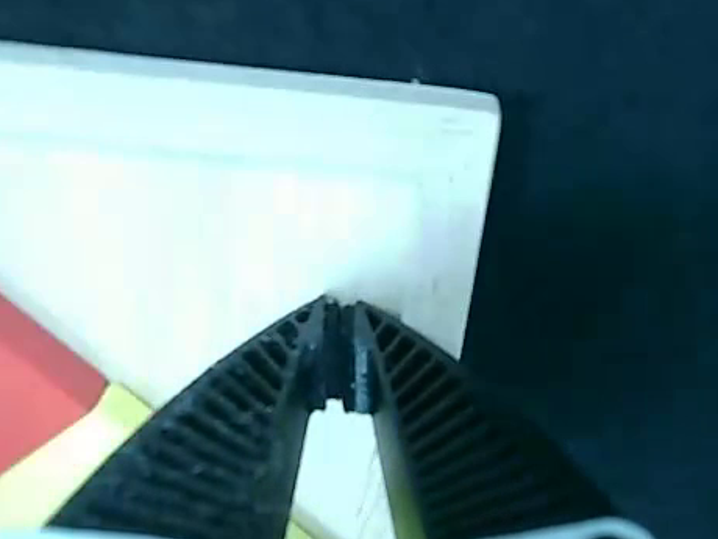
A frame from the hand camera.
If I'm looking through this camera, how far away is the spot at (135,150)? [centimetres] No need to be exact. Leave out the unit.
11
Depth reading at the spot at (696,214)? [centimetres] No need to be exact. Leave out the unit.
11
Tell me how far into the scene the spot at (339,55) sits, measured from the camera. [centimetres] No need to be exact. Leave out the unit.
10
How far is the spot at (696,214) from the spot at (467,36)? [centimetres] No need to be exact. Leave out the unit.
5
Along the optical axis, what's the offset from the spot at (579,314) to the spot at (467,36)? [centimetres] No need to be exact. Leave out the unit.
-2
